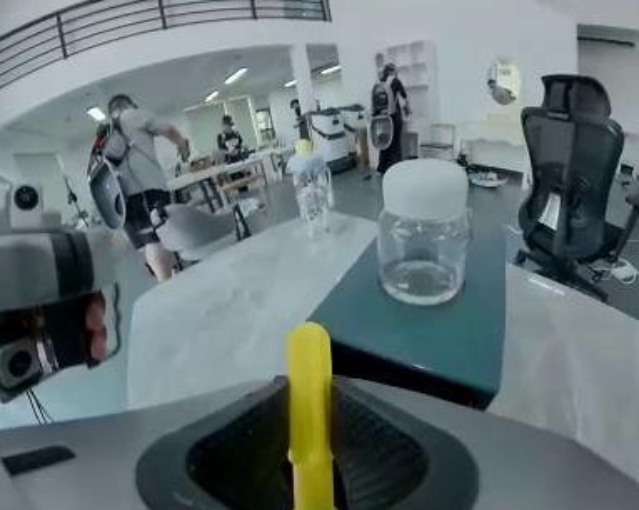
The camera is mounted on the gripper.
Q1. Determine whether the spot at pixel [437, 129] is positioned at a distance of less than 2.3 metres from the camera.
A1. No.

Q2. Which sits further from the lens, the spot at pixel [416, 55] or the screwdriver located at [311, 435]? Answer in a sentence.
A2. That would be the spot at pixel [416, 55].

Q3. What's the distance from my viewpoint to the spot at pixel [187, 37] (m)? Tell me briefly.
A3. Roughly 2.71 metres.

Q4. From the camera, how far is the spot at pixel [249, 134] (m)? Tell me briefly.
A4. 5.26 metres from the camera.

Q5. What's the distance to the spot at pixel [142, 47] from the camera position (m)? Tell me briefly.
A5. Close to 2.46 metres.

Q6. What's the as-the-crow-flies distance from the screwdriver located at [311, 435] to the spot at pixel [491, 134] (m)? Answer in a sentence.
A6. The distance is about 3.91 metres.

